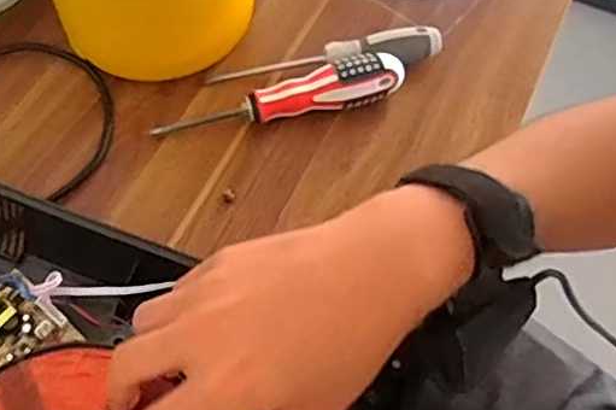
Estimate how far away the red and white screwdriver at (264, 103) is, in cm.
50.3
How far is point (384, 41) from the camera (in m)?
0.509
